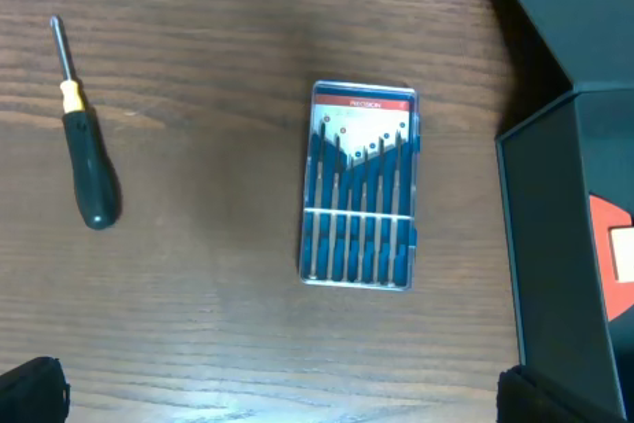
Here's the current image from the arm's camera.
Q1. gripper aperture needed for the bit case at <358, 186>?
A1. Roughly 7.2 centimeters.

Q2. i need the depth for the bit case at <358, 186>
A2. Looks like 28.9 centimeters.

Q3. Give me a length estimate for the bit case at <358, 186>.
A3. Roughly 13.5 centimeters.

